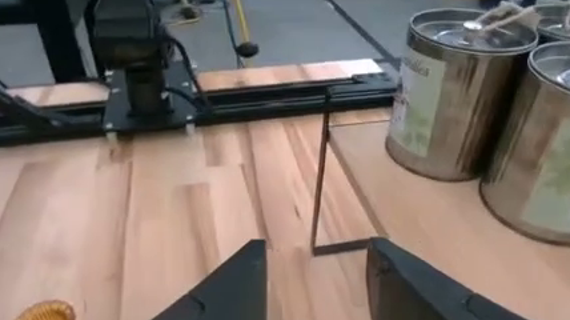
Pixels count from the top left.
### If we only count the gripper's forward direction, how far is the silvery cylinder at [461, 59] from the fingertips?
0.157 metres or so.

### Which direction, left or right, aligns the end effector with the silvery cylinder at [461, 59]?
Should be right.

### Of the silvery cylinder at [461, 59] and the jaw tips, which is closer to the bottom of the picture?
The jaw tips are closer to the bottom edge than the silvery cylinder at [461, 59].

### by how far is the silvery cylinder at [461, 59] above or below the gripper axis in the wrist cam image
Should be 0.036 metres up.

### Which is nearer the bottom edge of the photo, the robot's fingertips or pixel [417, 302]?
Pixel [417, 302] is nearer the bottom of the photo than the robot's fingertips.

